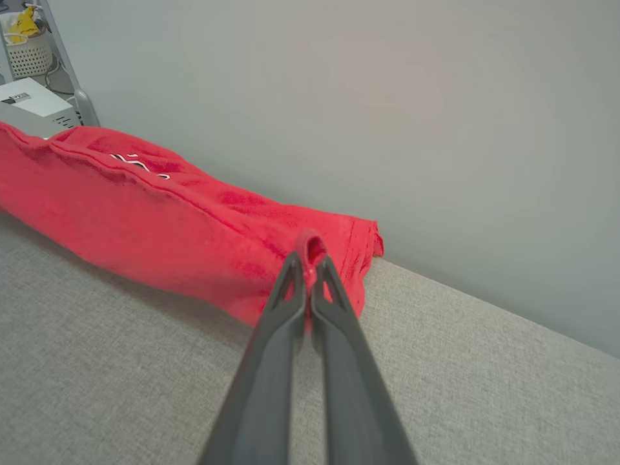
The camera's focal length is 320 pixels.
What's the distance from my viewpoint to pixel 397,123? approximately 38.0cm
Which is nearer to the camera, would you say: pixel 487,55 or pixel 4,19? pixel 487,55
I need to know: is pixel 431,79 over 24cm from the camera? yes
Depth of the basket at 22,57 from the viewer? approximately 108.7cm
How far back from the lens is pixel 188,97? approximately 52.2cm
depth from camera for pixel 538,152 approximately 33.0cm
